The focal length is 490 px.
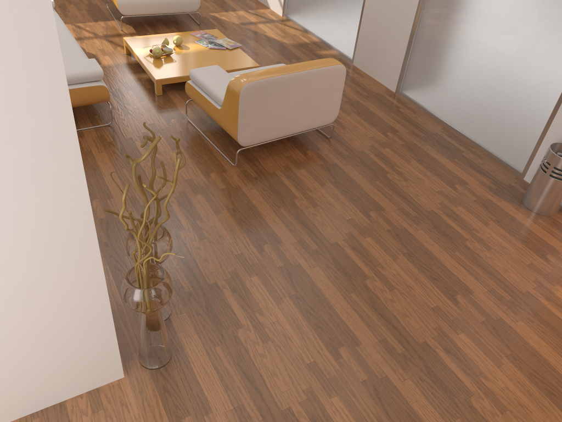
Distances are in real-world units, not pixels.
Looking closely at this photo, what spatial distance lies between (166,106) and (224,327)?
233cm

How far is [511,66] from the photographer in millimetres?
3621

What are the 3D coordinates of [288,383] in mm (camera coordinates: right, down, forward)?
(34, 785, 2213)

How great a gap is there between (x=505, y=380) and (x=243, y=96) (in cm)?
219

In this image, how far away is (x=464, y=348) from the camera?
8.06ft

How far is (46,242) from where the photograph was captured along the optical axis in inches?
60.8

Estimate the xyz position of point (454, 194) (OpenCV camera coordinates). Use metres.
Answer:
(1.25, -0.12, 3.50)

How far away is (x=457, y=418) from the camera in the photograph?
7.08 feet

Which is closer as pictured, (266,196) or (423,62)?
(266,196)

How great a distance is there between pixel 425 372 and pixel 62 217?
1761 mm

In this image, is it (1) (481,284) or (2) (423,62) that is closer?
(1) (481,284)

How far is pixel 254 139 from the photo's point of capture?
3411 millimetres

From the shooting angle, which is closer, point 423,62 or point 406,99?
point 423,62

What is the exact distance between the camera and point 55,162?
140cm

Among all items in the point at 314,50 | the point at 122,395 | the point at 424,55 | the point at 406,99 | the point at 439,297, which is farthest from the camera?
the point at 314,50

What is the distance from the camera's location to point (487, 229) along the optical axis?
3.22 metres

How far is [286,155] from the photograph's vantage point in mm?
3693

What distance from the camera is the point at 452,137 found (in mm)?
4154

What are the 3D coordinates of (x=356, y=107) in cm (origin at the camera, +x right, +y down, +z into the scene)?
(68, -93, 442)

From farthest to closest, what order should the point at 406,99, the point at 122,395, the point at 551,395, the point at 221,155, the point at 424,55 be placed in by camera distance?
the point at 406,99 → the point at 424,55 → the point at 221,155 → the point at 551,395 → the point at 122,395

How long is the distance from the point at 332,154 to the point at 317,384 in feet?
6.49

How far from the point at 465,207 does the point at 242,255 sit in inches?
64.6

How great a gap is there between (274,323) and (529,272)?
162 centimetres
